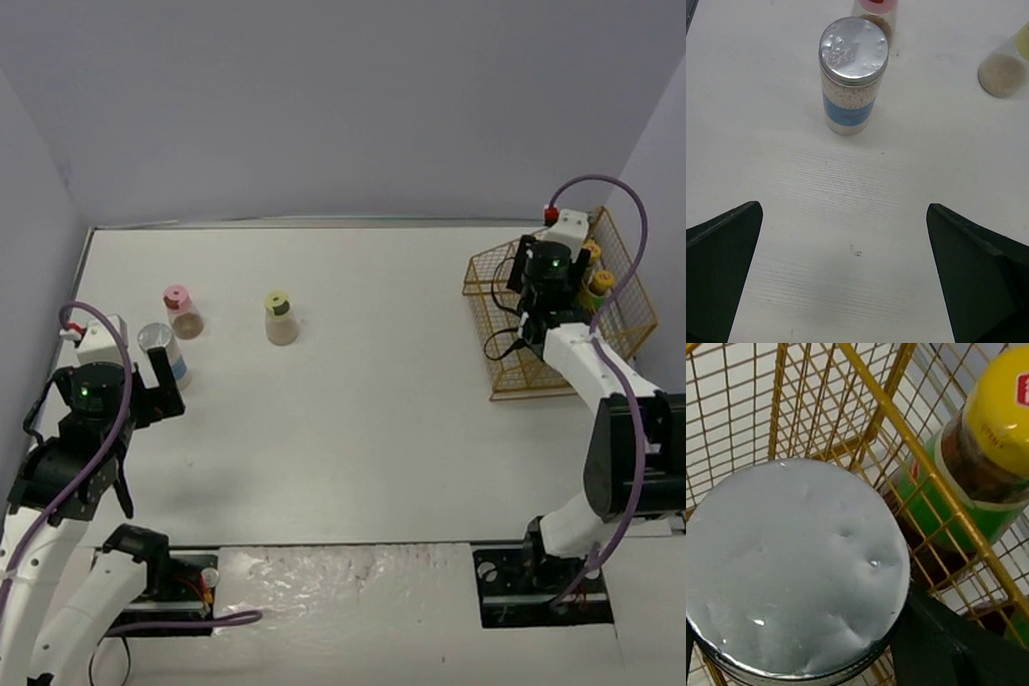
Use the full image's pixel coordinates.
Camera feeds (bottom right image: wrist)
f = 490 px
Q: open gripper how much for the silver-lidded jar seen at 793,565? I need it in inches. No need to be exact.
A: 2in
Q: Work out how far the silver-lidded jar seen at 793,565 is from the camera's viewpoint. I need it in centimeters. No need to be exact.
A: 11cm
